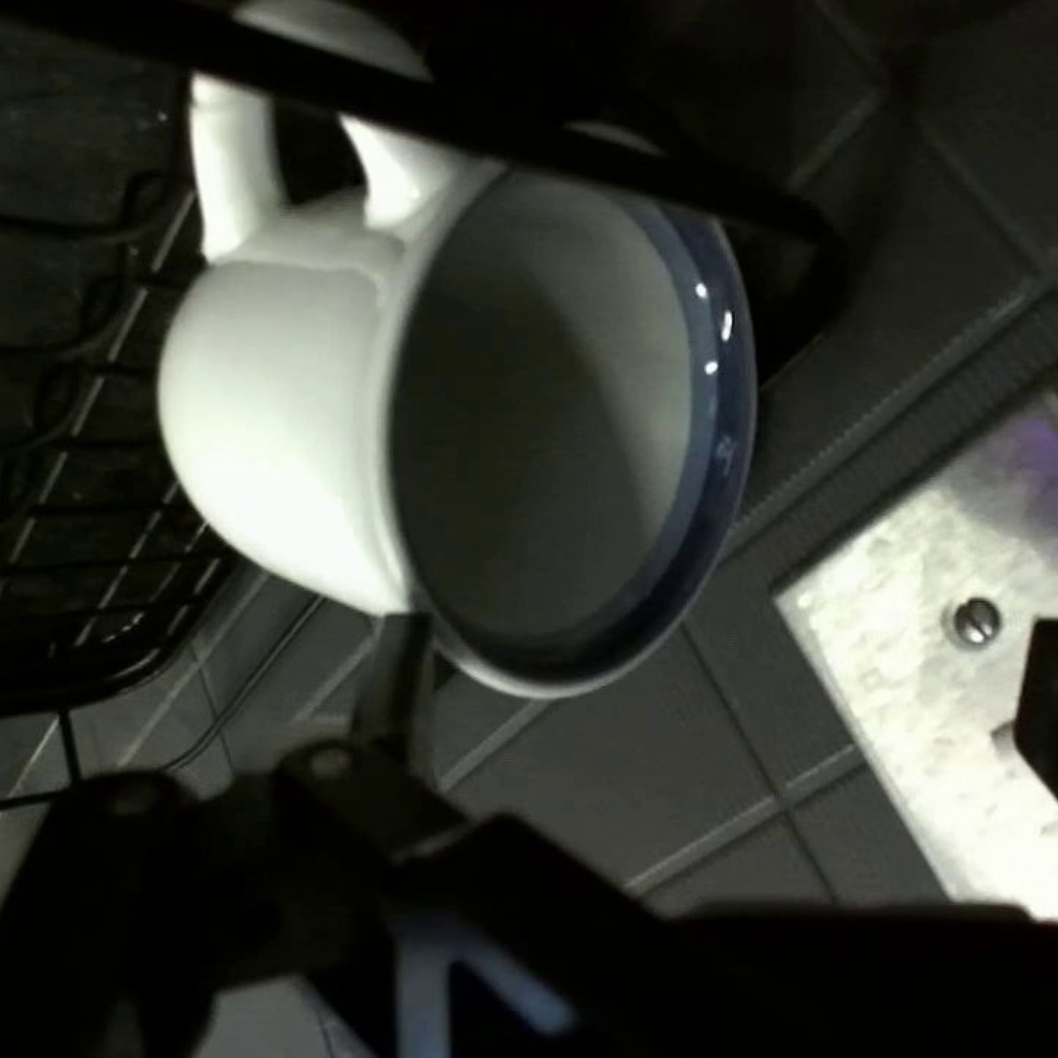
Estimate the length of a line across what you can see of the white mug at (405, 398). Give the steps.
Physical span ≈ 11.2 cm
Opposite edges: (171, 332), (739, 492)
Span in the image = √((739 - 171)² + (492 - 332)²) = 590 px
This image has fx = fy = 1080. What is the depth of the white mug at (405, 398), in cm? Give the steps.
Depth = focal length × physical span / span in the image = 1080 × 11.2 / 590 = 20.5 cm
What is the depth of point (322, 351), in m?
0.16
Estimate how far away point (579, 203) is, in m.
0.19
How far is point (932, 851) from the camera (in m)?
0.19
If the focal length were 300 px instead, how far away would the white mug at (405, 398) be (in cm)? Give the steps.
Depth = focal length × physical span / span in the image = 300 × 11.2 / 590 = 5.7 cm
